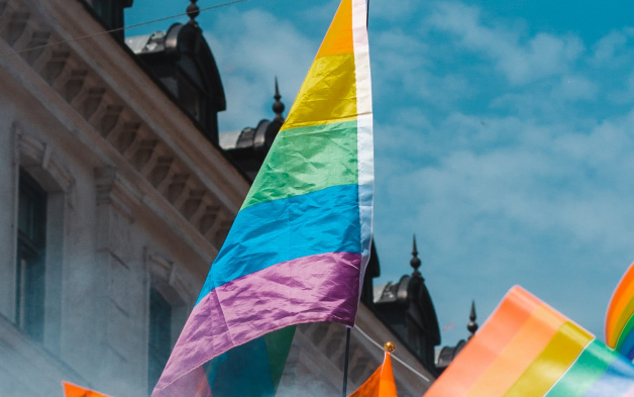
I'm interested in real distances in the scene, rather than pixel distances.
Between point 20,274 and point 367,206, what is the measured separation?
9.84 m

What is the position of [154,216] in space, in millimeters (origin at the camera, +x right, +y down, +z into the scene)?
(-1749, 196, 18461)

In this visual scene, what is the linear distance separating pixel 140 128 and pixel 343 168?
10.9 m

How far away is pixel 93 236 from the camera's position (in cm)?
1750

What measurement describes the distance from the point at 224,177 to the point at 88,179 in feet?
7.20

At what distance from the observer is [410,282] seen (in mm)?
25514

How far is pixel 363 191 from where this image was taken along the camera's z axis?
7198mm

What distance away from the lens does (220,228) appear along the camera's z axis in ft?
64.0

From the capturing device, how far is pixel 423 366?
24864 mm

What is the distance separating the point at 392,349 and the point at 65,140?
10.3 m

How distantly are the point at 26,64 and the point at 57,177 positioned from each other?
3.99 ft

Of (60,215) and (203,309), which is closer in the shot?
(203,309)

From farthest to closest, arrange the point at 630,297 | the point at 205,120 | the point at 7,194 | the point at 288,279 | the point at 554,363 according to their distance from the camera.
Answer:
the point at 205,120 → the point at 7,194 → the point at 288,279 → the point at 630,297 → the point at 554,363

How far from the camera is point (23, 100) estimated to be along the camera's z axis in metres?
16.6

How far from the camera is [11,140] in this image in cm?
1629

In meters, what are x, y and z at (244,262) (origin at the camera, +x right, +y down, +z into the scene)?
(-0.30, 0.26, 7.10)

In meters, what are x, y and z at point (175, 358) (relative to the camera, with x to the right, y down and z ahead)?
(-0.58, 0.65, 6.98)

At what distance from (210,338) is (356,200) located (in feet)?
2.84

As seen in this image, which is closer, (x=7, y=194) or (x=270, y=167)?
(x=270, y=167)

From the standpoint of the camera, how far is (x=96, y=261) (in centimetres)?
1746

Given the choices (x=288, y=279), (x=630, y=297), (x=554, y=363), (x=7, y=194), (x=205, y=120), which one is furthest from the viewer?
(x=205, y=120)

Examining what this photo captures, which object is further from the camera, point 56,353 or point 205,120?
point 205,120

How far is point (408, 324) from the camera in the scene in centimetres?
2527
